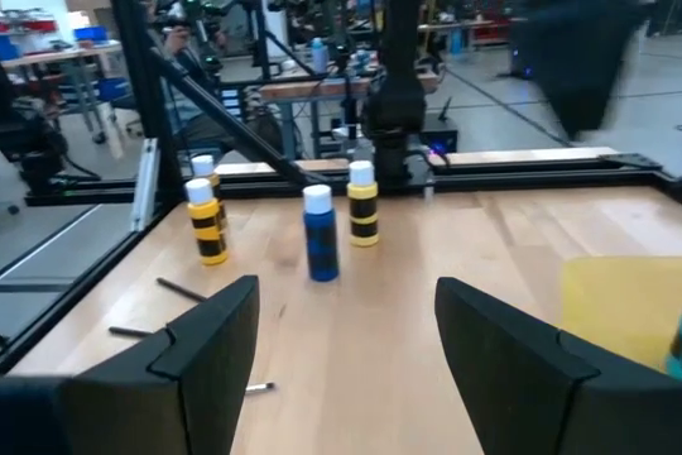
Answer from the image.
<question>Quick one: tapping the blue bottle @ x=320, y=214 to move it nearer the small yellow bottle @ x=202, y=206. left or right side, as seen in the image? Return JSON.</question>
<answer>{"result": "right"}</answer>
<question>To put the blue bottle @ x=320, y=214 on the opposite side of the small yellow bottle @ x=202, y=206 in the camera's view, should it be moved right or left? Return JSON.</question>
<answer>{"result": "left"}</answer>
